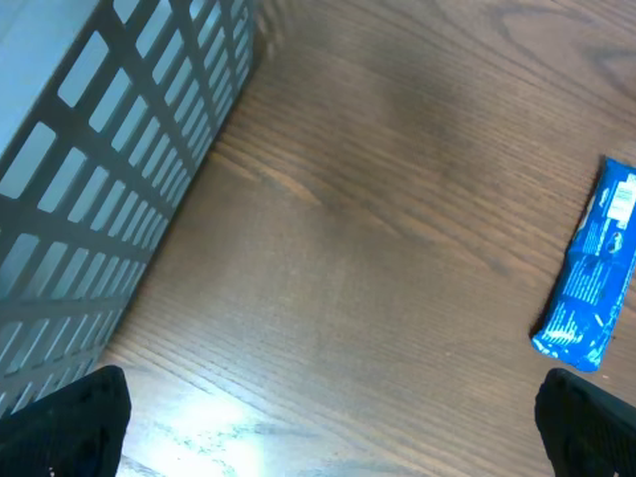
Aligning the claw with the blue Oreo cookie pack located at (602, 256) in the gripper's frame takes 23.7 cm right and 10.4 cm down.
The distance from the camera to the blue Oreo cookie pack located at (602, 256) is 37.1 cm.
